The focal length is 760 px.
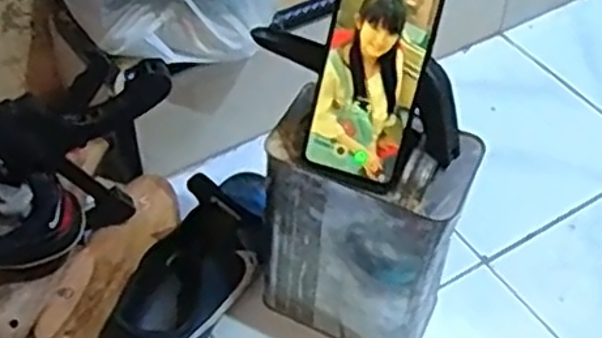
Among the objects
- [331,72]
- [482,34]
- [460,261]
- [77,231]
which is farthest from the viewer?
[482,34]

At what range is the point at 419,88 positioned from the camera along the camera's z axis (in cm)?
57.0

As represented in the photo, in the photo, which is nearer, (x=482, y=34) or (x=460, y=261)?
(x=460, y=261)

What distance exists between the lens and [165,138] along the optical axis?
2.880ft

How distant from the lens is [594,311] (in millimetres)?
809

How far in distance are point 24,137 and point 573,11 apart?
0.865 metres

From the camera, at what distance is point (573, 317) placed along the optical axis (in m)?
0.805

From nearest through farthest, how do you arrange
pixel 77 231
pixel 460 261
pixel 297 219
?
pixel 297 219
pixel 77 231
pixel 460 261

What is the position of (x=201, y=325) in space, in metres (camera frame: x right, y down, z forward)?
(-0.093, 0.147, 0.715)

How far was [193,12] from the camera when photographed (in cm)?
76.8

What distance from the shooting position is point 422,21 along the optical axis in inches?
21.66

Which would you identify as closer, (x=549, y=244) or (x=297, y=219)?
(x=297, y=219)

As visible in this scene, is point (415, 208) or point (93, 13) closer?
point (415, 208)

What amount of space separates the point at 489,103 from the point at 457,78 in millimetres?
55

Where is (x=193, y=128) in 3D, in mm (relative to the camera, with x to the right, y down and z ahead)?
(-126, -48, 891)

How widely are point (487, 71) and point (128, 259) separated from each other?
0.562m

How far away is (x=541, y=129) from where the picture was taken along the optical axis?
0.986 meters

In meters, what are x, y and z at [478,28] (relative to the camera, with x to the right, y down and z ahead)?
(0.251, -0.200, 1.070)

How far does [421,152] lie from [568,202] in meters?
0.378

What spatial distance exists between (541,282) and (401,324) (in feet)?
0.713

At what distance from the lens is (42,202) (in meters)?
0.680

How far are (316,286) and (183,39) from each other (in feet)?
0.949

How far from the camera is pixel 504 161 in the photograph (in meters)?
0.933
